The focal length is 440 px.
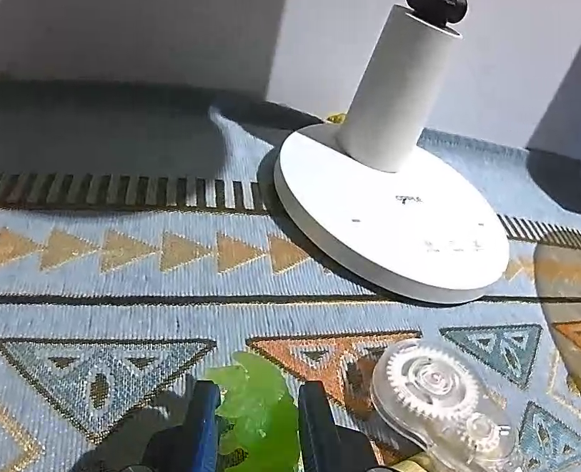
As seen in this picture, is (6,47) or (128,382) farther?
(6,47)

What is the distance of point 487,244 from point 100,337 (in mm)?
218

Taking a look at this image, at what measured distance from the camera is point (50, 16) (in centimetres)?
22.6

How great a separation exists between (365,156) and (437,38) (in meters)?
0.087

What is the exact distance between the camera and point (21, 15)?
21.8cm

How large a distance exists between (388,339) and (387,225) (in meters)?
0.064

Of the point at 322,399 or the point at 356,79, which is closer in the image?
the point at 322,399

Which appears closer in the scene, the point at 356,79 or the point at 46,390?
the point at 46,390

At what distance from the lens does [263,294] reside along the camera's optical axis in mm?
190

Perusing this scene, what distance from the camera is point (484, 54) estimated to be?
31.5cm

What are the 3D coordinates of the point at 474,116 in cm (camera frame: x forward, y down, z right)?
(35.8, -10.8, 16.3)

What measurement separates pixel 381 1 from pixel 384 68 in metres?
0.077

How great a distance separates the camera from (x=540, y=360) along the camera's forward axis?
8.35 inches

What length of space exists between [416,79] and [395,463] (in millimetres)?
198

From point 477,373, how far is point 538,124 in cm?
30.1

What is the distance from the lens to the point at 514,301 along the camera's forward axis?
0.244m

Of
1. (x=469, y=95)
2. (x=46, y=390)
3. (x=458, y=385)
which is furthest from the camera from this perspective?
(x=469, y=95)

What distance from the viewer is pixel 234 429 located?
106mm

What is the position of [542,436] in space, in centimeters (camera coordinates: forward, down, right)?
(17.2, 9.3, 12.5)

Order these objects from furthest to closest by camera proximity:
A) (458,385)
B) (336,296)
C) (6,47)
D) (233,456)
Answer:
(6,47), (336,296), (458,385), (233,456)

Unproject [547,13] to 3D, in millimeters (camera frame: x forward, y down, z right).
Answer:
(294, -194, 220)

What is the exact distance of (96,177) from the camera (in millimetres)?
218

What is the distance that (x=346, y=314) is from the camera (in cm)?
19.6
